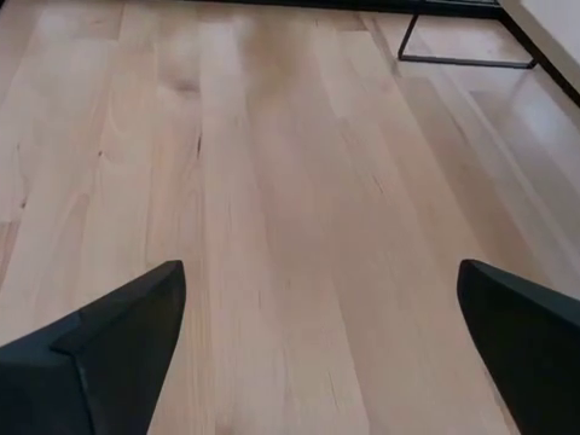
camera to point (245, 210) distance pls 33.4 centimeters
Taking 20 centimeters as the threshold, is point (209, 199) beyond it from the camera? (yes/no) Yes
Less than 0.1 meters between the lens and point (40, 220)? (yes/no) No
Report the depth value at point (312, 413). 24.7 centimeters
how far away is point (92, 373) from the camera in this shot 6.4 centimeters
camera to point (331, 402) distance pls 25.3 centimeters
